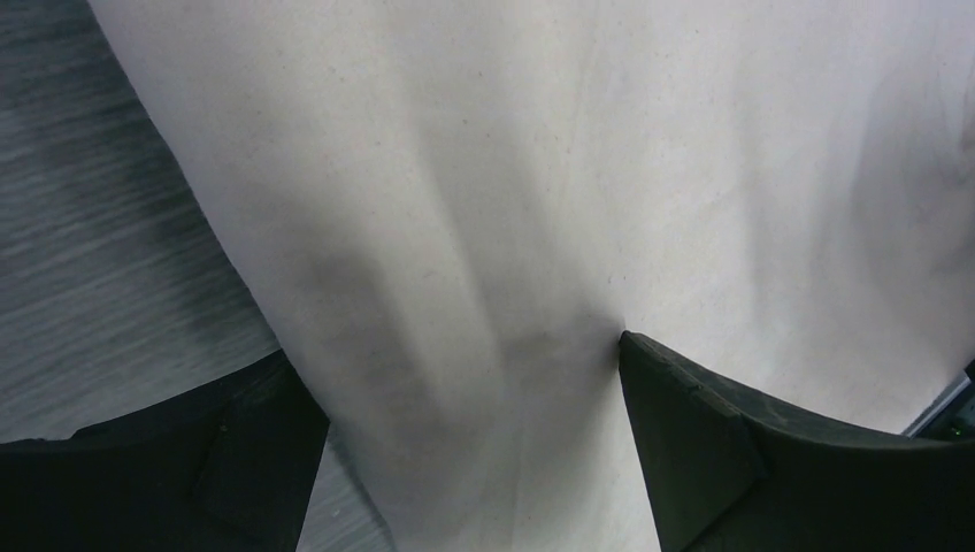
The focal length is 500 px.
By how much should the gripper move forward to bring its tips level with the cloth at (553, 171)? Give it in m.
0.027 m.
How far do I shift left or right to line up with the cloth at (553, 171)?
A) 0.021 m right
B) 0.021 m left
A)
